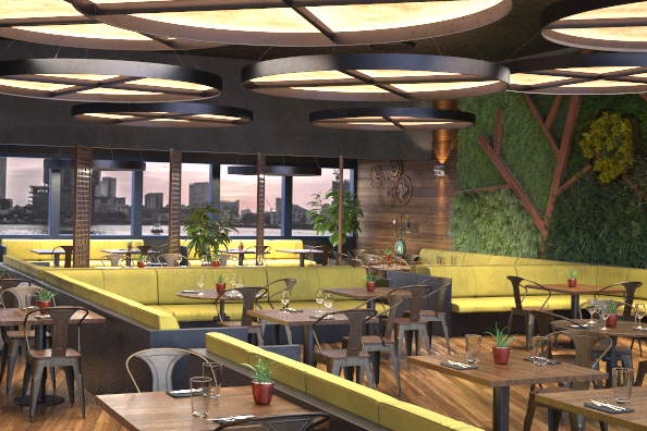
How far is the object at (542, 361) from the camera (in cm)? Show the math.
Edge pixels: (523, 361), (561, 363)
Actual span ≈ 25.4 cm
Apparent span = sqrt((561 - 523)^2 + (363 - 361)^2) = 38 px
Focal length ≈ 970 px
Distance = focal length * actual span / apparent span = 970 * 25.4 / 38 = 648.4 cm
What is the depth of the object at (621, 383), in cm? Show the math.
Edge pixels: (623, 367), (623, 405)
Actual span ≈ 19.9 cm
Apparent span = 405 - 367 = 38 px
Distance = focal length * actual span / apparent span = 970 * 19.9 / 38 = 508.0 cm
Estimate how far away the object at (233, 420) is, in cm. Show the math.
Edge pixels: (206, 420), (255, 417)
Actual span ≈ 22.7 cm
Apparent span = sqrt((255 - 206)^2 + (420 - 417)^2) = 49 px
Distance = focal length * actual span / apparent span = 970 * 22.7 / 49 = 449.4 cm
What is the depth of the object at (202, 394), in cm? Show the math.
Edge pixels: (200, 376), (202, 418)
Actual span ≈ 20.1 cm
Apparent span = sqrt((202 - 200)^2 + (418 - 376)^2) = 42 px
Distance = focal length * actual span / apparent span = 970 * 20.1 / 42 = 464.2 cm
